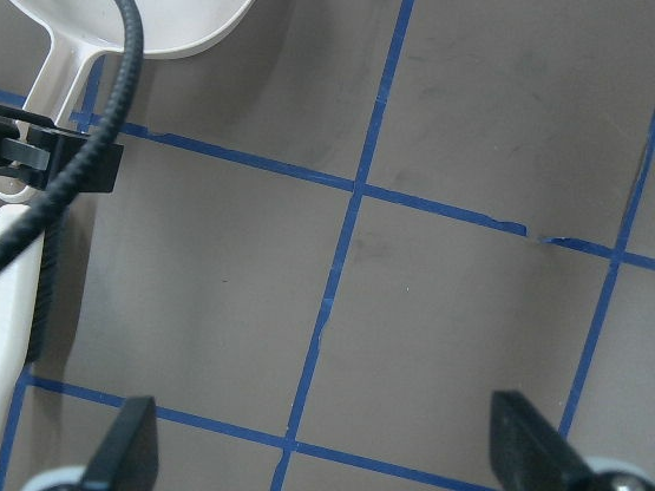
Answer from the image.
how far r the fingers from the brush handle seen at x=11, y=293
A rough figure will do. 345 millimeters
